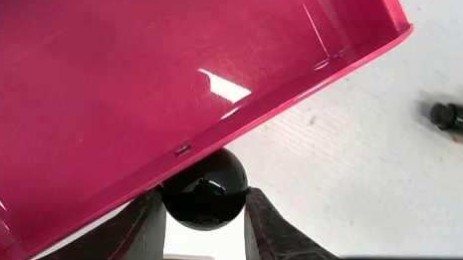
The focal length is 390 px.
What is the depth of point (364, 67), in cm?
30.0
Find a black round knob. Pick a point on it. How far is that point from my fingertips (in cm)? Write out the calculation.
Where the fingertips would meet: pixel (205, 195), depth ~ 14.9 cm
Black round knob: pixel (203, 196), depth ~ 13.8 cm
Forward = object depth - fingertip depth = 13.8 - 14.9 = -1.1 cm
Right of the fingertips ~ 0.0 cm
Down from the fingertips ~ -0.1 cm
Straight-line distance = sqrt(forward**2 + right**2 + down**2) = sqrt((-1.1)**2 + 0.0**2 + (-0.1)**2) = 1.1 cm
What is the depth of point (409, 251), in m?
0.33
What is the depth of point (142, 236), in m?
0.10
